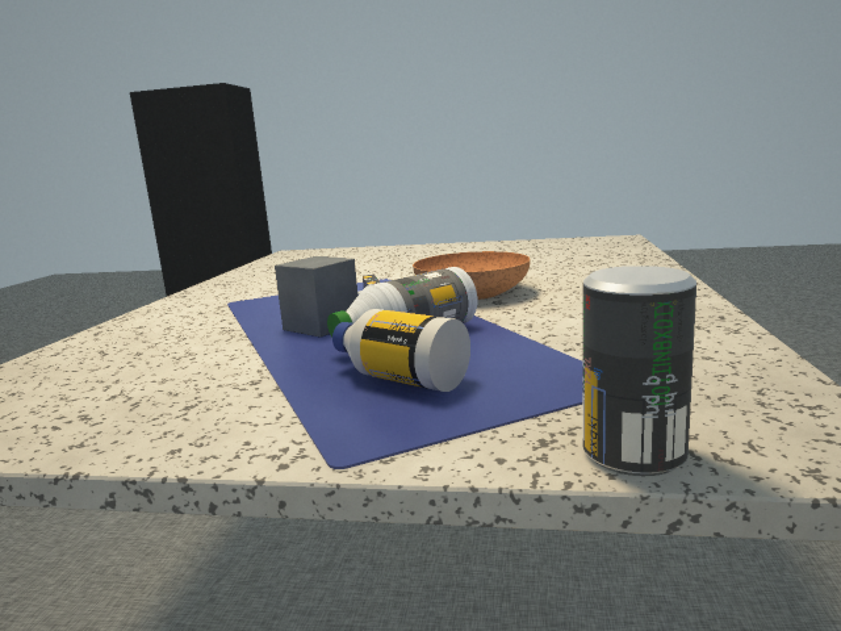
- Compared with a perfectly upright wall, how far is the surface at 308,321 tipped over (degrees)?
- 0 degrees
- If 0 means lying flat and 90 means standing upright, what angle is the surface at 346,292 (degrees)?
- 90 degrees
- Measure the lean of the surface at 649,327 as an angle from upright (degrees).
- 0 degrees
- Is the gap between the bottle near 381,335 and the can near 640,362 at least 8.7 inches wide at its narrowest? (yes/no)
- No
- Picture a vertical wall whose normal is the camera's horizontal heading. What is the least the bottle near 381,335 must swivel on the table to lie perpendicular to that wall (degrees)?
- 52 degrees
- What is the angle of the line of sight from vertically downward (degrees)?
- 75 degrees
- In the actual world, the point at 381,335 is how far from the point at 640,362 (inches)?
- 9.4 inches
